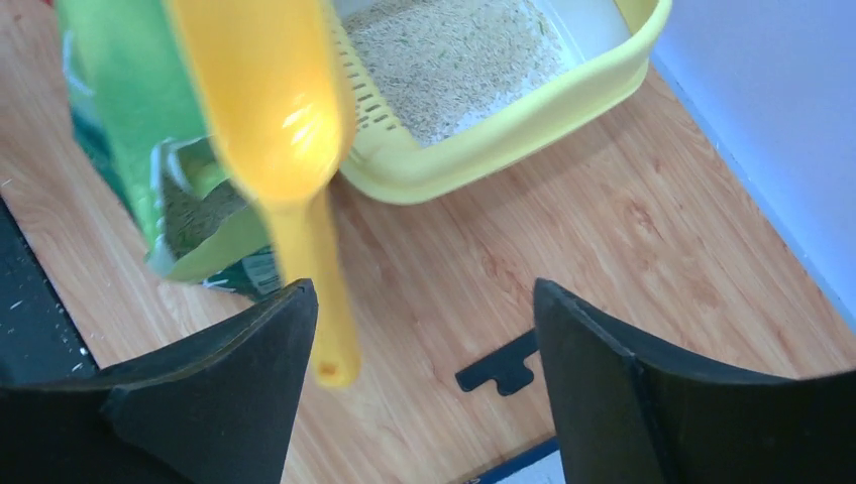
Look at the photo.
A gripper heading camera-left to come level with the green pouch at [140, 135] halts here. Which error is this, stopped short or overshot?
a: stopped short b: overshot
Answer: a
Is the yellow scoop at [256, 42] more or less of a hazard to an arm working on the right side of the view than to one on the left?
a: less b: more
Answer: a
